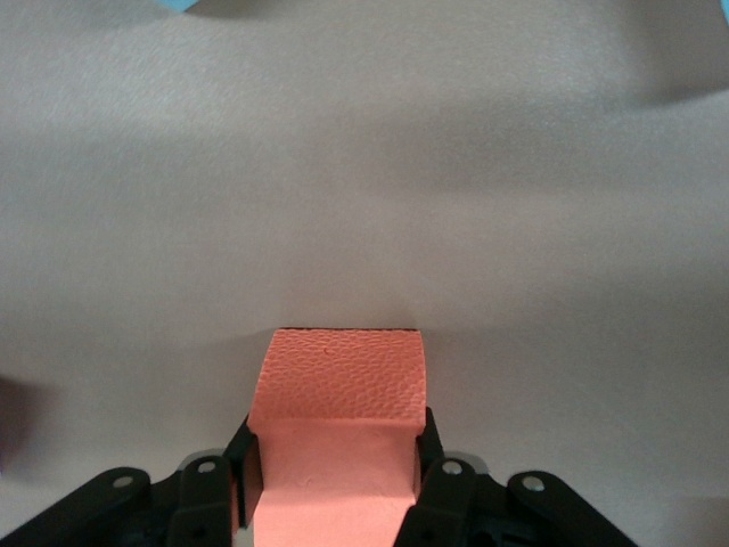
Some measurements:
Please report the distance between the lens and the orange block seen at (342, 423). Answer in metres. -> 0.134 metres.
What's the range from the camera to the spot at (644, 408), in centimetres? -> 19.8 centimetres.
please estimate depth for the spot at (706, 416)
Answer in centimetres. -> 19.9 centimetres.
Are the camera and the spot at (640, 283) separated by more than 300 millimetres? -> No.
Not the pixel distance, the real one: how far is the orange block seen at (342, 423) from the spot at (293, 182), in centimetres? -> 8.8 centimetres.
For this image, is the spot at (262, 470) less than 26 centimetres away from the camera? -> Yes.
